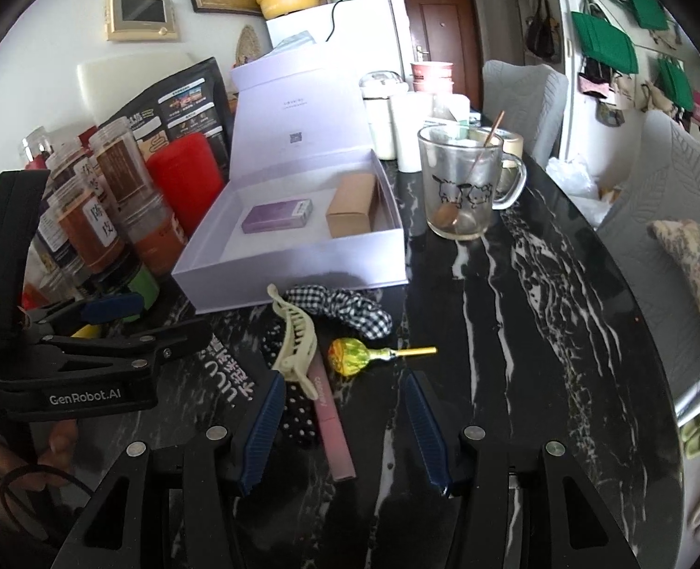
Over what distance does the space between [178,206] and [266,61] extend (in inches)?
12.43

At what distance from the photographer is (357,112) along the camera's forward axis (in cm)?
39.0

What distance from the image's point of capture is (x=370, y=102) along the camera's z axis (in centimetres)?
40.3

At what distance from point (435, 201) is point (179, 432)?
0.318m

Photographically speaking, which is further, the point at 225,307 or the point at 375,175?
the point at 375,175

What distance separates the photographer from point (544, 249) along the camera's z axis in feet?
0.866

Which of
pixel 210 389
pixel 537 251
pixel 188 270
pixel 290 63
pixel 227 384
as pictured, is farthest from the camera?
pixel 290 63

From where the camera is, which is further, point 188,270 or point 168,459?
point 188,270

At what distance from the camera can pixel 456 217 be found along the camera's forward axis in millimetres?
269

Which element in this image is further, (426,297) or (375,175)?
(375,175)

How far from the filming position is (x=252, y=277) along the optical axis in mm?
250

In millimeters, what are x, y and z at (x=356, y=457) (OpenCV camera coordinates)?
(4, 110, 159)

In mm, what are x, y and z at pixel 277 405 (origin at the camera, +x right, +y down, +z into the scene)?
(-28, 47, 101)

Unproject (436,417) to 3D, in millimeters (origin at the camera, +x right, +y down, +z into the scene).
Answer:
(29, 43, 84)

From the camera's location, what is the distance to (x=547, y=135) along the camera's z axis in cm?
44.1

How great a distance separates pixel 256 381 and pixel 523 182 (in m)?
0.329

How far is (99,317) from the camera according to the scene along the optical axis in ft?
0.503

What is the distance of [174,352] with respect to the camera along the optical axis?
0.122 meters

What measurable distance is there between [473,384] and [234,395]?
17.2 centimetres

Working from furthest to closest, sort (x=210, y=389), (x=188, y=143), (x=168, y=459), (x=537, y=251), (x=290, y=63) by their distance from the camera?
(x=290, y=63), (x=188, y=143), (x=537, y=251), (x=210, y=389), (x=168, y=459)

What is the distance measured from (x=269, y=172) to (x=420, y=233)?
0.243 m

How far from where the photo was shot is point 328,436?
6.31 inches

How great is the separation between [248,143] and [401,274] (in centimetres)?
33.8
